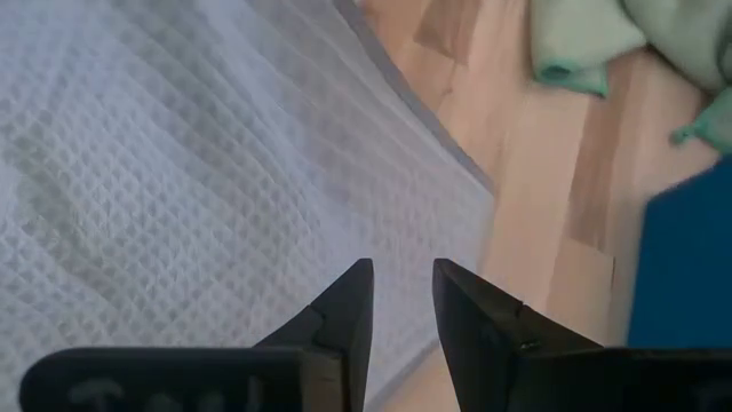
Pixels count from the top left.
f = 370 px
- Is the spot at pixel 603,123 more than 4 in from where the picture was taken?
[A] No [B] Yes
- [B]
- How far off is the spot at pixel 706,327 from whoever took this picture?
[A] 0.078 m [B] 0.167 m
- [B]
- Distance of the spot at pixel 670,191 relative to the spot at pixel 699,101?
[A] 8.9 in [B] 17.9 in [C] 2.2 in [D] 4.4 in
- [D]
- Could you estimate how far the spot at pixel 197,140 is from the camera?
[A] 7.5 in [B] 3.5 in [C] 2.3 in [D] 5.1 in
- [A]
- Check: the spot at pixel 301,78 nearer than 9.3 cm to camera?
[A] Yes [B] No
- [B]
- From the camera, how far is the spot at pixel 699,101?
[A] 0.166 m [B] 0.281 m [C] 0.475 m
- [B]
